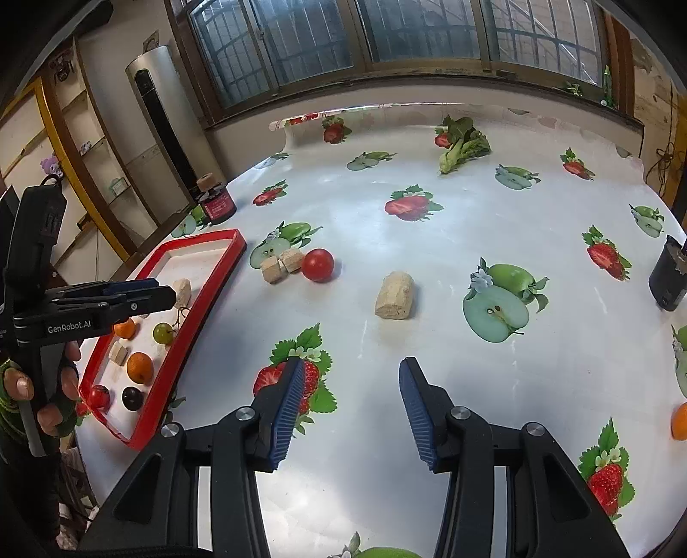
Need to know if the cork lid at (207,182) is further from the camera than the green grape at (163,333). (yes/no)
yes
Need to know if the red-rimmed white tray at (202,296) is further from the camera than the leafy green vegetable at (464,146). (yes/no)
no
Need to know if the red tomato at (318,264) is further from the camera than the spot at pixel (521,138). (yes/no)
no
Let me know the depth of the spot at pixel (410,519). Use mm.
Roughly 118 mm.
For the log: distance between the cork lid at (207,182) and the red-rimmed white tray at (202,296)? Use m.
0.243 m
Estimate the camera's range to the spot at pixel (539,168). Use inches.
Approximately 13.3 in.
